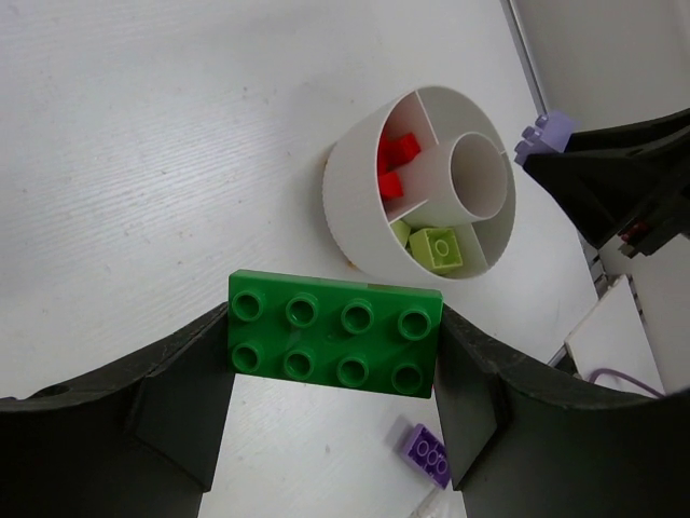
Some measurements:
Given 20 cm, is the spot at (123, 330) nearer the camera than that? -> no
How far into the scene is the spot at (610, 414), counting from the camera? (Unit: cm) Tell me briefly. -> Maybe 4.4 cm.
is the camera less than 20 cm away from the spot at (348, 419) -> no
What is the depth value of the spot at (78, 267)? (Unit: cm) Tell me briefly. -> 26.1 cm or so.
